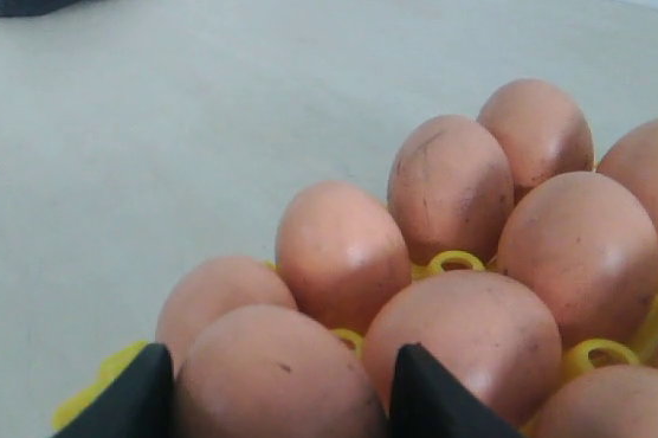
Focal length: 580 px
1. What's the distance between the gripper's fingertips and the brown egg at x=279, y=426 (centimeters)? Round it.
About 3 cm
